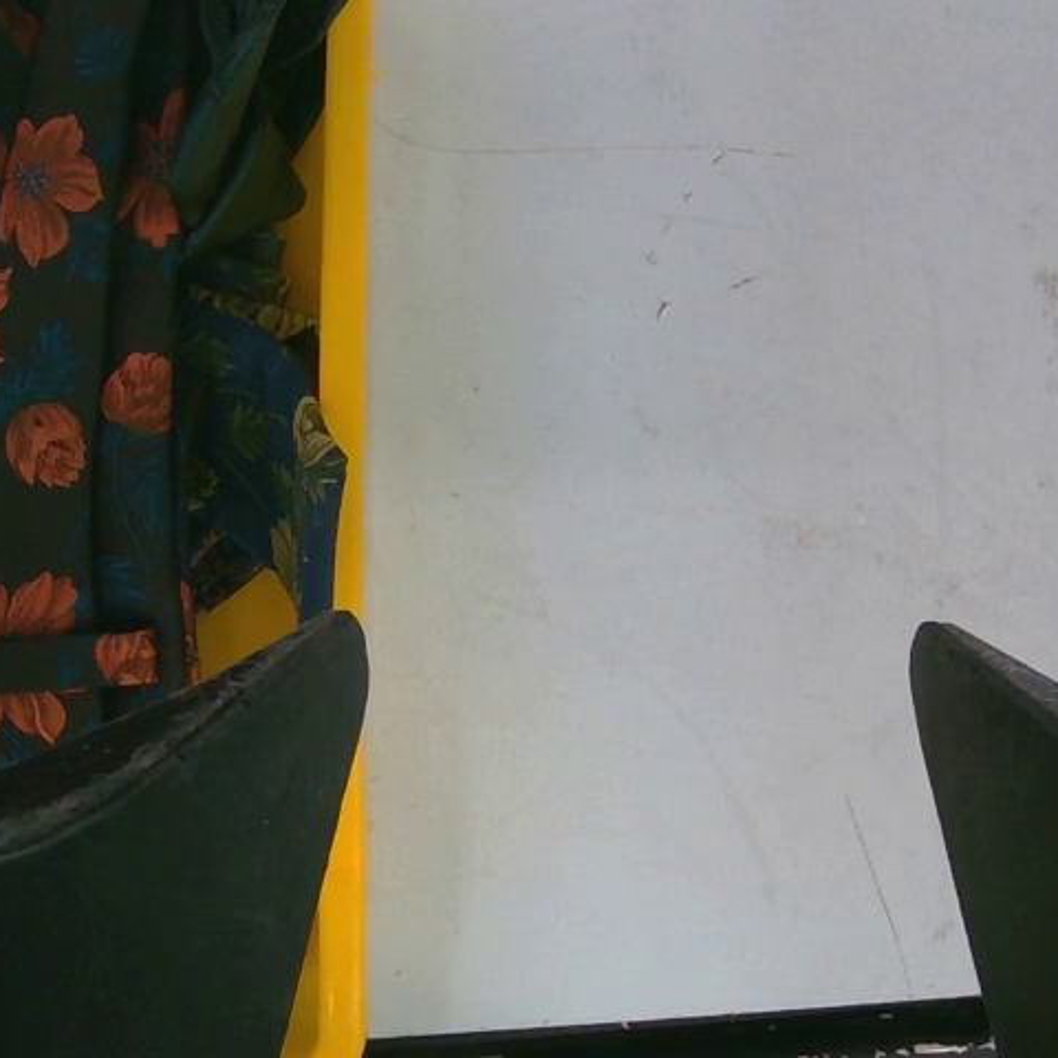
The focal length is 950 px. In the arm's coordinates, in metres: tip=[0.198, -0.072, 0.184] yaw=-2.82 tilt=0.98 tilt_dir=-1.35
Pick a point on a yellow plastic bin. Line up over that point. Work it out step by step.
Yellow plastic bin: pixel (325, 265)
Spot straight below the gripper: (556, 630)
Offset right in the picture ≈ -0.068 m
Offset up in the picture ≈ 0.100 m
Picture right, in the arm's axes = (cos(yaw), sin(yaw)) = (cos(-2.82), sin(-2.82)) = (-0.949, -0.316)
Picture up, in the arm's axes = (-sin(yaw), cos(yaw)) = (0.316, -0.949)
Move = offset right × picture right + offset up × picture up = -0.068 × (-0.949, -0.316) + 0.100 × (0.316, -0.949) = (0.096, -0.073) m
New position = tip + move = (0.198, -0.072) + (0.096, -0.073) = (0.294, -0.145) m
Length of the move = √(0.096² + (-0.073)²) = 0.121 m
Lined up before moving (within 0.02 m)? 0.121 ≥ 0.02, so no
